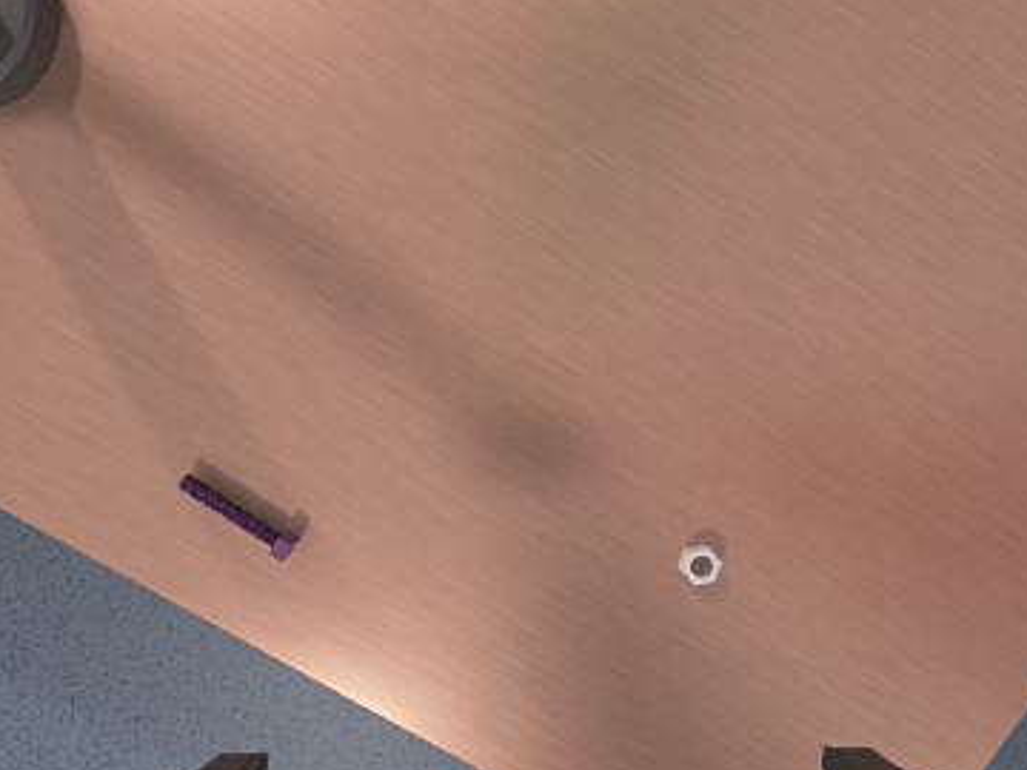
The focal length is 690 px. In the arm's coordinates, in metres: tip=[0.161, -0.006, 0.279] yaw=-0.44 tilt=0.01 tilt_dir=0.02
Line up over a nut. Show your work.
Nut: pixel (708, 571)
Spot straight below the gripper: (536, 501)
Gap right in the picture ≈ 0.094 m
Gap up in the picture ≈ -0.038 m
Picture right, in the arm's axes = (cos(yaw), sin(yaw)) = (cos(-0.44), sin(-0.44)) = (0.905, -0.426)
Picture up, in the arm's axes = (-sin(yaw), cos(yaw)) = (0.426, 0.905)
Move = gap right × picture right + gap up × picture up = 0.094 × (0.905, -0.426) + (-0.038) × (0.426, 0.905) = (0.069, -0.074) m
Target = tip + move = (0.161, -0.006) + (0.069, -0.074) = (0.230, -0.080) m
Length of the move = √(0.069² + (-0.074)²) = 0.101 m
Lined up before the move (within 0.02 m)? 0.101 ≥ 0.02, so no
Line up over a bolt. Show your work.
Bolt: pixel (241, 517)
Spot straight below the gripper: (536, 501)
Gap right in the picture ≈ -0.157 m
Gap up in the picture ≈ -0.005 m
Picture right, in the arm's axes = (cos(yaw), sin(yaw)) = (cos(-0.44), sin(-0.44)) = (0.905, -0.426)
Picture up, in the arm's axes = (-sin(yaw), cos(yaw)) = (0.426, 0.905)
Move = gap right × picture right + gap up × picture up = -0.157 × (0.905, -0.426) + (-0.005) × (0.426, 0.905) = (-0.144, 0.062) m
Target = tip + move = (0.161, -0.006) + (-0.144, 0.062) = (0.017, 0.056) m
Length of the move = √((-0.144)² + 0.062²) = 0.157 m
Lined up before the move (within 0.02 m)? 0.157 ≥ 0.02, so no
